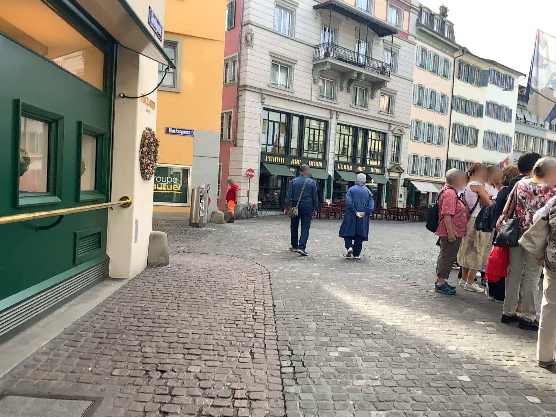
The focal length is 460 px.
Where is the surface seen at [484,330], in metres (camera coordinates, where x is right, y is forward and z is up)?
(1.95, 4.29, -1.13)

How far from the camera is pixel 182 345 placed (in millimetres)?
3707

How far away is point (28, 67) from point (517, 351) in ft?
14.7

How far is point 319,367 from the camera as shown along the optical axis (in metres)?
3.40

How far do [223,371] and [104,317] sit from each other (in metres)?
1.53

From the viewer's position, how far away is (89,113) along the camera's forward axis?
483 centimetres

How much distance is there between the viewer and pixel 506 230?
448 cm

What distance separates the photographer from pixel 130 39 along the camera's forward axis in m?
4.42

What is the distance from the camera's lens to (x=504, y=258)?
4539mm

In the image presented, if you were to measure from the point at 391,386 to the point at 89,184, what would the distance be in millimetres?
3584

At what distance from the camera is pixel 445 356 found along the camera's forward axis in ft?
11.9

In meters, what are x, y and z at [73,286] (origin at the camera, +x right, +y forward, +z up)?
(-1.95, 4.53, -0.76)

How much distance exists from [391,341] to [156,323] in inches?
81.9

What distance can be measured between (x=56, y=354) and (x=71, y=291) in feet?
4.05

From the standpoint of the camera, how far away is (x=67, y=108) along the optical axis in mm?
4277

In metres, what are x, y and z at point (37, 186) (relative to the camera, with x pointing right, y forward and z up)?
(-2.12, 4.14, 0.20)

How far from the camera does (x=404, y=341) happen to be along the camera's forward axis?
3.97 metres

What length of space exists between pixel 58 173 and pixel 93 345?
5.29 feet
